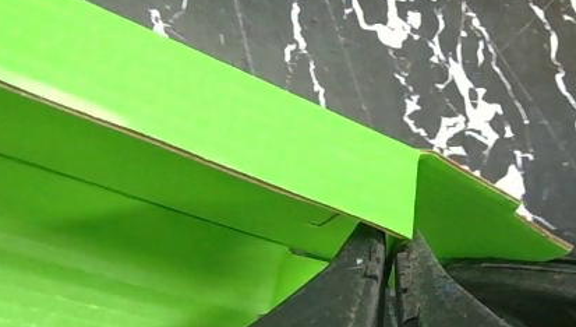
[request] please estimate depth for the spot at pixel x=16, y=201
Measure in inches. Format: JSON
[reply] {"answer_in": 6.4}
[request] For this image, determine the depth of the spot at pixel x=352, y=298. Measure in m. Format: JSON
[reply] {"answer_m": 0.096}
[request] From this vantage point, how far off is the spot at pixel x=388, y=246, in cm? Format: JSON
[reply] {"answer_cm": 13.0}
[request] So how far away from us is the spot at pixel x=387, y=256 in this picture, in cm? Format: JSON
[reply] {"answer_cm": 13.0}
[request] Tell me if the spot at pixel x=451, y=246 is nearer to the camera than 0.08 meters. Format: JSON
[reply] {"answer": false}
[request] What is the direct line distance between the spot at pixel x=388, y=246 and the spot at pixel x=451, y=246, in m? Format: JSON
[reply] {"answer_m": 0.049}
